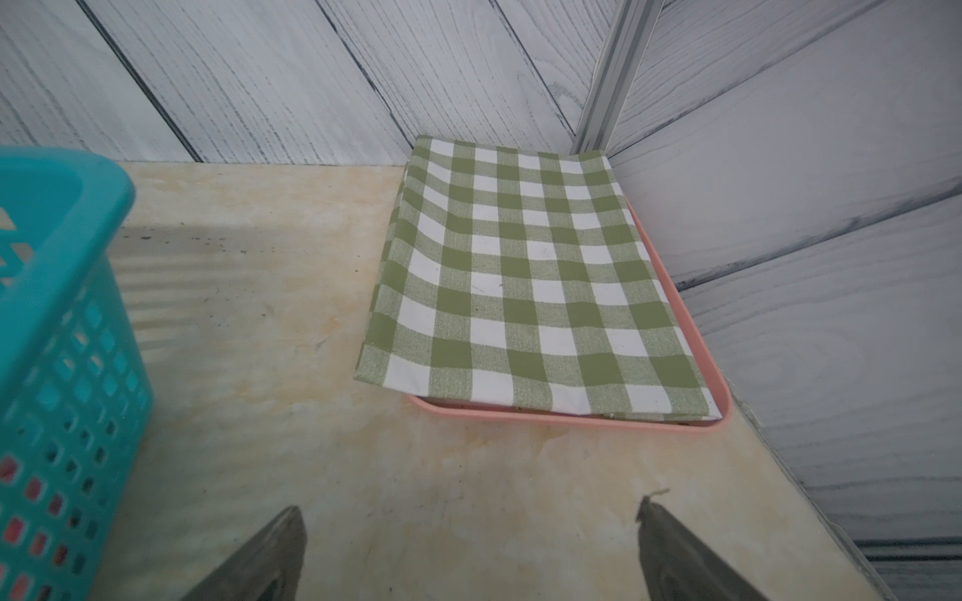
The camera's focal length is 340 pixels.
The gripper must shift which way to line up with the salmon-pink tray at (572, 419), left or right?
In the photo, the salmon-pink tray at (572, 419) is found to the right of the gripper.

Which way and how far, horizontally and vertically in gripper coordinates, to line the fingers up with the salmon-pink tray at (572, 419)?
The alignment correction needed for the salmon-pink tray at (572, 419) in the tool frame is 53 mm to the right and 42 mm down.

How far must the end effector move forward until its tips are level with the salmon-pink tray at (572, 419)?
The forward offset of the salmon-pink tray at (572, 419) from the gripper's fingertips along the approach axis is 81 mm.

